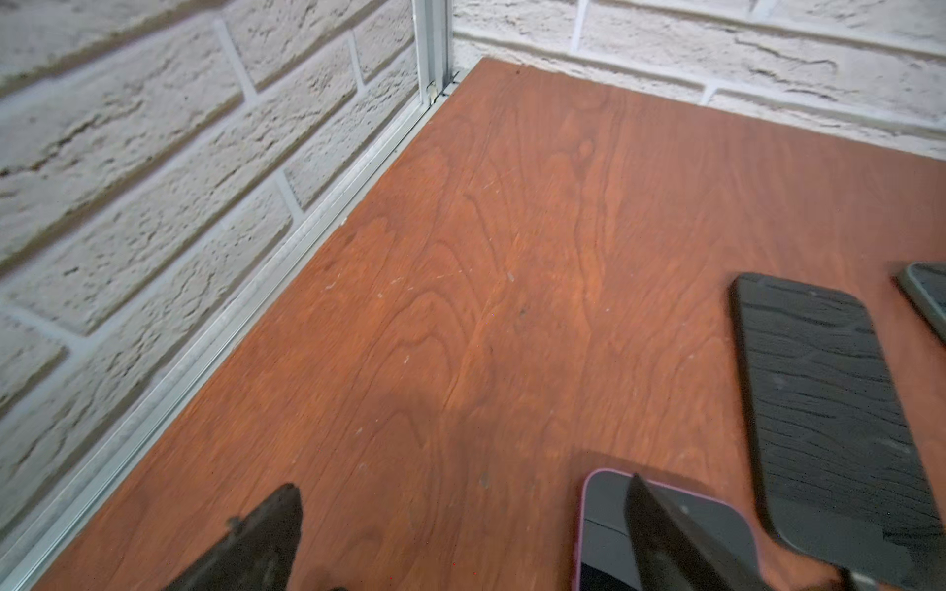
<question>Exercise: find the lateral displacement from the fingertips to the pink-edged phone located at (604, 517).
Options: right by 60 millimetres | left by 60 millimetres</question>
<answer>right by 60 millimetres</answer>
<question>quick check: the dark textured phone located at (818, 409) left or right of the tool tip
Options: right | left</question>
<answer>right</answer>
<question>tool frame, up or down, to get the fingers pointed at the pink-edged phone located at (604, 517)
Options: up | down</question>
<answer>down</answer>
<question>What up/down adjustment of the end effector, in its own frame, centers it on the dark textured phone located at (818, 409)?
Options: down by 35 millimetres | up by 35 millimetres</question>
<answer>down by 35 millimetres</answer>
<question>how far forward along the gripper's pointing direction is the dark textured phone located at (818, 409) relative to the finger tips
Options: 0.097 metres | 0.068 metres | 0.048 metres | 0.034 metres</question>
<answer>0.068 metres</answer>
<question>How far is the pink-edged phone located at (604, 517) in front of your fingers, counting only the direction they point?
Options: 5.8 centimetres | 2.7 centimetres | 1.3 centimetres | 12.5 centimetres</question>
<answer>2.7 centimetres</answer>
